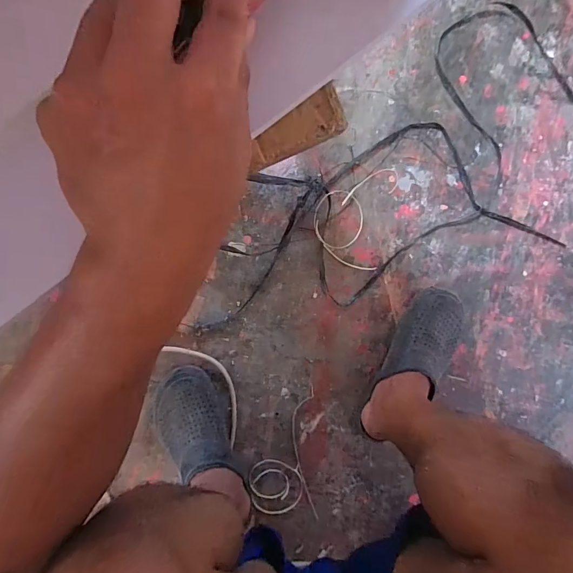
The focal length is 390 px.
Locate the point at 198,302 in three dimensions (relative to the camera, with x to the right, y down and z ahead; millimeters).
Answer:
(-142, 26, 630)

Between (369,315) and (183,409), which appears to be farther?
(369,315)

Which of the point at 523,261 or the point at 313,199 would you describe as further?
the point at 523,261

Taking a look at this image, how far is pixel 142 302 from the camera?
0.192 m

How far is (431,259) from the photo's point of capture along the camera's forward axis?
0.666 m

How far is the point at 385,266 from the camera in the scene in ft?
2.157

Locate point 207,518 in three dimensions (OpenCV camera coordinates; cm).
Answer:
(-6.2, 18.3, 31.0)

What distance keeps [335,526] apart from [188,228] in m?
0.682

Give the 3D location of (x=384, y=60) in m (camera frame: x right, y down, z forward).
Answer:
(0.158, -0.363, 0.631)

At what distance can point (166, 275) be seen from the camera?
189 millimetres

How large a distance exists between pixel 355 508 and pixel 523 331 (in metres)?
0.428

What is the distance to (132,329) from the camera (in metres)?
0.194

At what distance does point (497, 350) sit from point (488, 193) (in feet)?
0.890

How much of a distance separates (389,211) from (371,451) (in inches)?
16.25

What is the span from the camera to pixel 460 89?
64.7 cm

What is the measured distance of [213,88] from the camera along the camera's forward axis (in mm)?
148

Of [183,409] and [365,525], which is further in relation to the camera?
[365,525]

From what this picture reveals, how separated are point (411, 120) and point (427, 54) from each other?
0.343 ft

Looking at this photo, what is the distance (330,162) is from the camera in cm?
63.4

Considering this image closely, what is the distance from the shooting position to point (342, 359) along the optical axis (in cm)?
66.0

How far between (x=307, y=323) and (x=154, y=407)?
0.901 ft
